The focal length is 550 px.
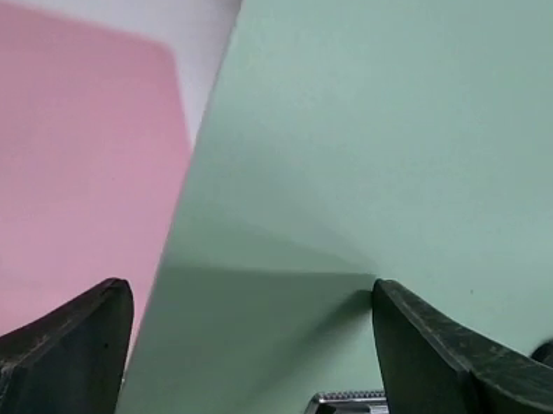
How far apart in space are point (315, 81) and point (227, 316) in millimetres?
59

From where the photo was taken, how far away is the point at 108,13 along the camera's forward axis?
0.46m

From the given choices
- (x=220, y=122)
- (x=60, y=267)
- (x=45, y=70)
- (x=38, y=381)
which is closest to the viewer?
(x=38, y=381)

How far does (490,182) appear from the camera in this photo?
0.15 meters

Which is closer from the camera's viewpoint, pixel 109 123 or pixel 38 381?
pixel 38 381

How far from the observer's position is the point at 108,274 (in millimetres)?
385

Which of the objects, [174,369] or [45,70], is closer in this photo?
[174,369]

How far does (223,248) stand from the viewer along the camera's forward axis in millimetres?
124

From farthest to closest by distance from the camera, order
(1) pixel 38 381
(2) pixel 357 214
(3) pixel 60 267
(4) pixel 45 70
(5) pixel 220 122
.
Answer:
(4) pixel 45 70, (3) pixel 60 267, (2) pixel 357 214, (5) pixel 220 122, (1) pixel 38 381

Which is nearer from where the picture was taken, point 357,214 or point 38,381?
point 38,381

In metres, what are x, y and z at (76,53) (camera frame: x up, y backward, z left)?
(0.118, -0.424, 0.154)

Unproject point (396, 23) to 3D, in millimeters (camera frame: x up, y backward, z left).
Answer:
(41, -125, -27)

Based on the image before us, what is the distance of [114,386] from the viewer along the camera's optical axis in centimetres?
12.8

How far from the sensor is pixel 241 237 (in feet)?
0.41

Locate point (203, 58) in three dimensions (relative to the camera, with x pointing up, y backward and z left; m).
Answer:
(0.140, -0.520, 0.069)

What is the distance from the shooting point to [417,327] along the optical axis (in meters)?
0.10

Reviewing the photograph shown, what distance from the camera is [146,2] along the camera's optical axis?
49.2 cm

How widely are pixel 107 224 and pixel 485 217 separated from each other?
11.89 inches

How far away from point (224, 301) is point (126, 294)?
0.095 ft

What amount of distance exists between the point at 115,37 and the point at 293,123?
38.1cm

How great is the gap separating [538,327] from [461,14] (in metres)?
0.12

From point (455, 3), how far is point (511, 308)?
0.351ft

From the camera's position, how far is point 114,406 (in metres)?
0.13
